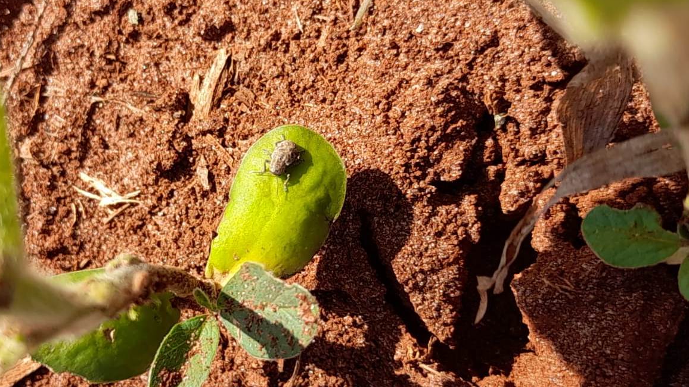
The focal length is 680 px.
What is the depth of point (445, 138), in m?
0.09
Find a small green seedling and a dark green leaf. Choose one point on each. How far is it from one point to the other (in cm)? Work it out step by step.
Small green seedling: at (231, 286), depth ≈ 7.8 cm
Dark green leaf: at (112, 339), depth ≈ 8.1 cm
Difference across the image ≈ 1.6 cm
Depth difference = 8.1 - 7.8 = 0.3 cm
Distance = √(difference across the image² + depth difference²) = √(1.6² + 0.3²) = 1.6 cm
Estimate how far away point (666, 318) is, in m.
0.08
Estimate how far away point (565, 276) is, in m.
0.09
